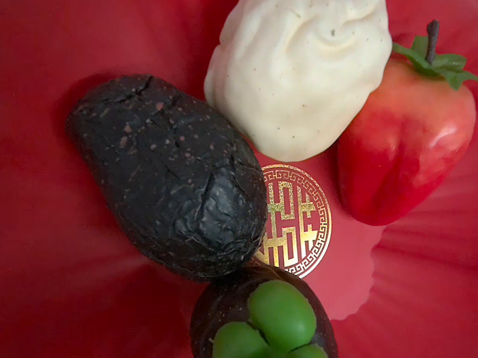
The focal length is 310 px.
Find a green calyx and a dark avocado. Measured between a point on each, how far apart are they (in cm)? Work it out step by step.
Green calyx: pixel (263, 349), depth ≈ 9.7 cm
Dark avocado: pixel (174, 167), depth ≈ 9.7 cm
Gap across the image ≈ 6.1 cm
Depth gap = 9.7 - 9.7 = 0.0 cm
Straight-line distance = √(gap across the image² + depth gap²) = √(6.1² + 0.0²) = 6.1 cm
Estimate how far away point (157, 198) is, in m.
0.095
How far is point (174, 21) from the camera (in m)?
0.123
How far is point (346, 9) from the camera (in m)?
0.102
